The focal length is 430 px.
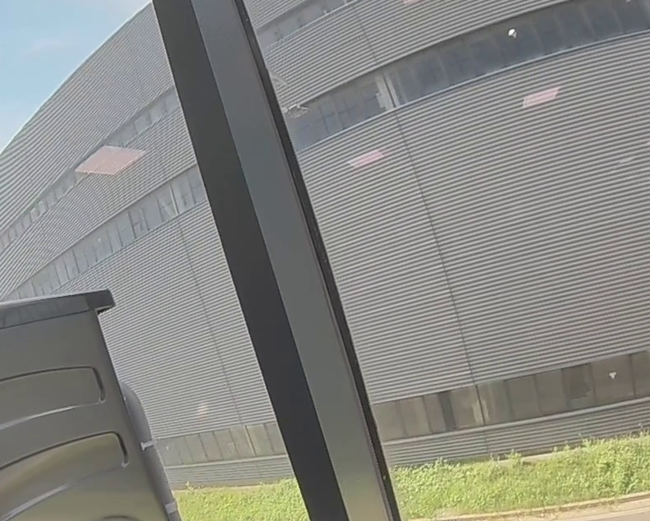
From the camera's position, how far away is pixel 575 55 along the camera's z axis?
1.747ft

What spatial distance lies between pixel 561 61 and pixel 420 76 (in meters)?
0.197

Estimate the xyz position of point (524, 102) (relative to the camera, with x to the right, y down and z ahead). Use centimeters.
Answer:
(26.7, -22.3, 55.5)

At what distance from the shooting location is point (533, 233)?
55.7 cm

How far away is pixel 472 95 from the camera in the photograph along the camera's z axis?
0.579 metres

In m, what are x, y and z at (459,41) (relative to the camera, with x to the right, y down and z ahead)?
(0.190, -0.320, 0.590)

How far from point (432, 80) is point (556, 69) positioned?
6.80 inches

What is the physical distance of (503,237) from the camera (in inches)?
22.66

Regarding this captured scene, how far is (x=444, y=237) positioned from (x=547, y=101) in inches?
9.36

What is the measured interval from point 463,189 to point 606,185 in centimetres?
19.5

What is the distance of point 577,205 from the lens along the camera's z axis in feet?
1.762

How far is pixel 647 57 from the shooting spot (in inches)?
18.99

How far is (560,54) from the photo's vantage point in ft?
1.769

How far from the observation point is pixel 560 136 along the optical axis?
541 millimetres

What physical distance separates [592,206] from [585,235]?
4.0 centimetres

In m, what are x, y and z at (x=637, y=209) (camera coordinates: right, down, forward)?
(0.414, -0.086, 0.508)

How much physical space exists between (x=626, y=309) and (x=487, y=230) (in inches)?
8.62

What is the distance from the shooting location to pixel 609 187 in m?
0.523
